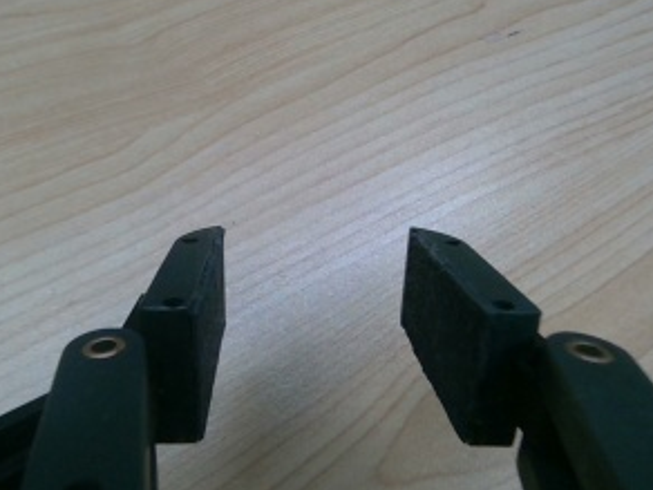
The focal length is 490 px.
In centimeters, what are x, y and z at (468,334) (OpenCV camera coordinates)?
(2.2, 1.4, 8.0)

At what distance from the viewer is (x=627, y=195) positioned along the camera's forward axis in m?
0.17

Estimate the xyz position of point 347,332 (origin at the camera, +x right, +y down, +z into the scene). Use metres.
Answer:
(0.005, 0.024, 0.135)

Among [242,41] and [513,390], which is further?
[242,41]

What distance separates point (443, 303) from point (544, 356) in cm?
2.0

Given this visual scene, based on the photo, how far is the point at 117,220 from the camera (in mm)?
145

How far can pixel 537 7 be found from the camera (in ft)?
0.71

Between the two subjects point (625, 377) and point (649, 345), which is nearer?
point (625, 377)

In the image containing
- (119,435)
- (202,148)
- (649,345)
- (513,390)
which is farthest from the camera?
(202,148)

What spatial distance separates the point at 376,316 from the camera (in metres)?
0.14

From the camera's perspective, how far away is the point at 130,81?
0.17 metres

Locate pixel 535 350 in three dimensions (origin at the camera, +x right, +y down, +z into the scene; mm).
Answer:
(30, 15, 75)

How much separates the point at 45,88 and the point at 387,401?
162mm

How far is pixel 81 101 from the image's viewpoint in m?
0.17

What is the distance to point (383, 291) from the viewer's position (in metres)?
0.14

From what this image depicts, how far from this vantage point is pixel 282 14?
0.664ft

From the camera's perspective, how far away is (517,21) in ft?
0.69

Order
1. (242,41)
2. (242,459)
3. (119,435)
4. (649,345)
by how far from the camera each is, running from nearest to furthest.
(119,435), (242,459), (649,345), (242,41)

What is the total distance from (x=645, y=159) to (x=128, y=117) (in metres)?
0.18

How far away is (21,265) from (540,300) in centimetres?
15.1

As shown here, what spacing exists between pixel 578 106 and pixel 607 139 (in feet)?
0.06

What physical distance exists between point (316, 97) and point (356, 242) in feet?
0.21

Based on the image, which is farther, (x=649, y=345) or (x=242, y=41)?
(x=242, y=41)
